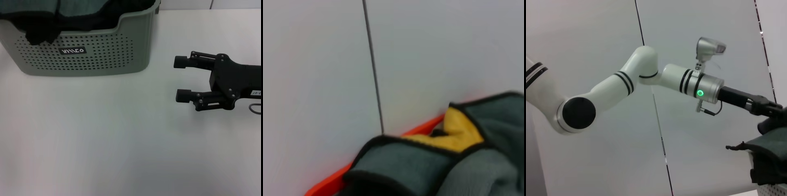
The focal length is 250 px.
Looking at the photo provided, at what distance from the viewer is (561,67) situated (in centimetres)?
80.1

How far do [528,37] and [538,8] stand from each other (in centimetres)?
9.9

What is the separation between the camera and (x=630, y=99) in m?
0.811

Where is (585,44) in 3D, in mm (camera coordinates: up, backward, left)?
(176, -805, 239)

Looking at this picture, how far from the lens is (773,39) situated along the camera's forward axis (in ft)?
2.560

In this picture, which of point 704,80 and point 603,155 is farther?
point 603,155

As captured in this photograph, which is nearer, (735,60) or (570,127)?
(570,127)

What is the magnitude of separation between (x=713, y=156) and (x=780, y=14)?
1.578 feet

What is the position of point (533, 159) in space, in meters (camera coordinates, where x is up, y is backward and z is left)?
(-0.282, -1.157, 0.585)

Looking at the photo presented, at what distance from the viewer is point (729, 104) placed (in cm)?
81.7

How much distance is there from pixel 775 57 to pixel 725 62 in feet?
0.499

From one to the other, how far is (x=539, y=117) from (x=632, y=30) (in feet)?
1.344

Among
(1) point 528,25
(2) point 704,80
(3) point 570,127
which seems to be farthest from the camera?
(1) point 528,25

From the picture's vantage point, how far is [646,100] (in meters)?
0.813

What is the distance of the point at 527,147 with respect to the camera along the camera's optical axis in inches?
45.34

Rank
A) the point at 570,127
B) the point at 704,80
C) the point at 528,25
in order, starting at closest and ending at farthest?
the point at 570,127 → the point at 704,80 → the point at 528,25

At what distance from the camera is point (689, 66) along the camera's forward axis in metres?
0.818

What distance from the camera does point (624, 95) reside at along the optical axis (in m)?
0.515

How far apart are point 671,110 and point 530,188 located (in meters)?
0.849

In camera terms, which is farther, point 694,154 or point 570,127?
point 694,154

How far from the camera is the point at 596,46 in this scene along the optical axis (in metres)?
0.806

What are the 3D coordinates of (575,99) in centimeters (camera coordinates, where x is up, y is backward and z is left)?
(-0.2, -45.3, 15.3)

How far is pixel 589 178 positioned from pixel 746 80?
0.602 meters
